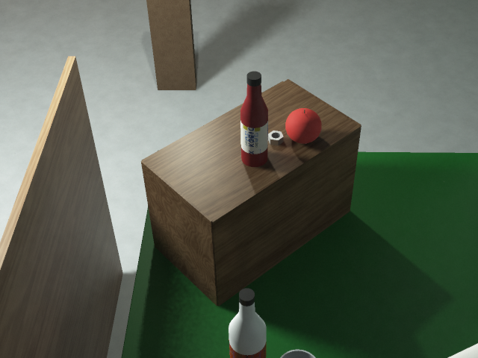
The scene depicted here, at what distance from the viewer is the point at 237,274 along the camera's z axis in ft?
5.406

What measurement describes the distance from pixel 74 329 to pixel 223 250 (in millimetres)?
578

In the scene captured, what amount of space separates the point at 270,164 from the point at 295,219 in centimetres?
18.7

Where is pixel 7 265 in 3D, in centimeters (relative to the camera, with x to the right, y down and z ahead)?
(-45.9, 17.1, 138.5)

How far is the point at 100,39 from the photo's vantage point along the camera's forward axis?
3608mm

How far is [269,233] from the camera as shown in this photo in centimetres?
164.6

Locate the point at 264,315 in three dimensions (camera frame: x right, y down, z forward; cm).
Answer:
(5.9, 32.1, 164.6)

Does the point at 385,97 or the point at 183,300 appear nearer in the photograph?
the point at 183,300

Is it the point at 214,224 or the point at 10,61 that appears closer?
the point at 214,224

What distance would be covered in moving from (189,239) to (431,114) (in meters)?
1.859

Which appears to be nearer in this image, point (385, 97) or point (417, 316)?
point (417, 316)

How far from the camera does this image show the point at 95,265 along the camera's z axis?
2.099 metres

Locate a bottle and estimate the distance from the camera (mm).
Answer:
(247, 330), 1361 mm

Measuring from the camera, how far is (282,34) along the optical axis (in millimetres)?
3609

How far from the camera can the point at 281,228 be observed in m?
1.671

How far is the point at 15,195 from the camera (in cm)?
280.5

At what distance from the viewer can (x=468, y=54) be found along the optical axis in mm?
3452

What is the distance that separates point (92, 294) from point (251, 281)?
0.597 metres
